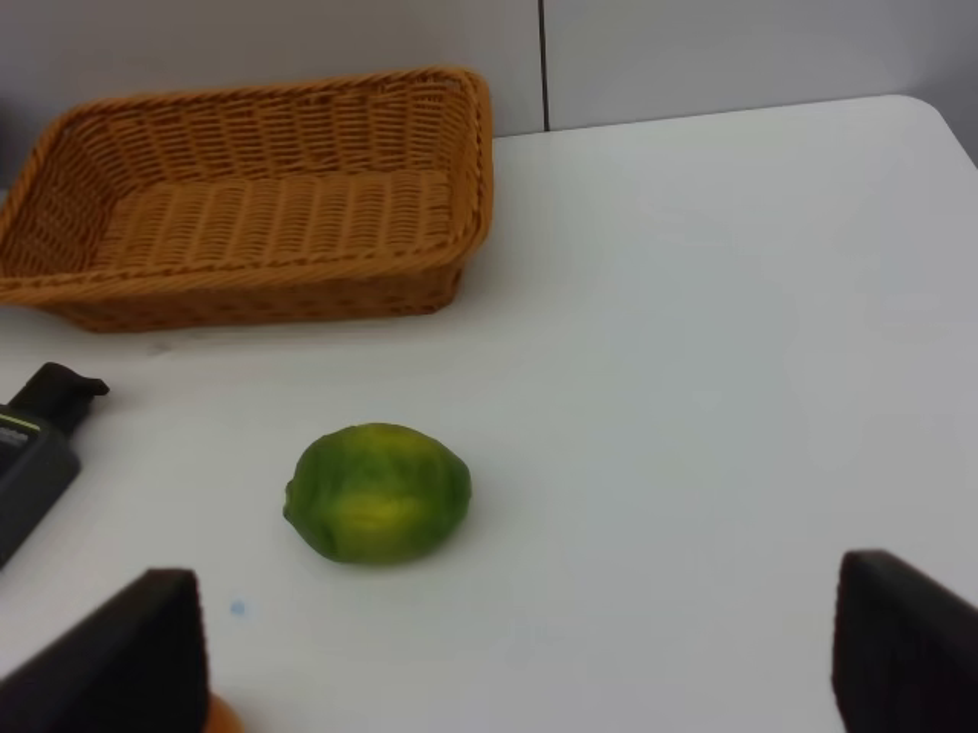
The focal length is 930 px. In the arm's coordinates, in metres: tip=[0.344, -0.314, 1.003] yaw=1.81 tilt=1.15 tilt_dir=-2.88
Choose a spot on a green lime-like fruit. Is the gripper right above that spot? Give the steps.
Green lime-like fruit: at (378, 492)
Spot straight below the gripper: below the image
Gap right in the image ≈ -0.053 m
Gap up in the image ≈ 0.172 m
Image right, in the arm's axes = (cos(yaw), sin(yaw)) = (cos(1.81), sin(1.81)) = (-0.237, 0.972)
Image up, in the arm's axes = (-sin(yaw), cos(yaw)) = (-0.972, -0.237)
Move = gap right × image right + gap up × image up = -0.053 × (-0.237, 0.972) + 0.172 × (-0.972, -0.237) = (-0.155, -0.092) m
Target = tip + move = (0.344, -0.314) + (-0.155, -0.092) = (0.189, -0.406) m
Length of the move = √((-0.155)² + (-0.092)²) = 0.180 m
Lined up (within 0.02 m)? 0.180 ≥ 0.02, so no
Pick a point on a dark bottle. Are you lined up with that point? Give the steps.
Dark bottle: at (34, 455)
Spot straight below the gripper: below the image
Gap right in the image ≈ -0.228 m
Gap up in the image ≈ 0.226 m
Image right, in the arm's axes = (cos(yaw), sin(yaw)) = (cos(1.81), sin(1.81)) = (-0.237, 0.972)
Image up, in the arm's axes = (-sin(yaw), cos(yaw)) = (-0.972, -0.237)
Move = gap right × image right + gap up × image up = -0.228 × (-0.237, 0.972) + 0.226 × (-0.972, -0.237) = (-0.166, -0.275) m
Target = tip + move = (0.344, -0.314) + (-0.166, -0.275) = (0.178, -0.589) m
Length of the move = √((-0.166)² + (-0.275)²) = 0.321 m
Lined up (within 0.02 m)? 0.321 ≥ 0.02, so no
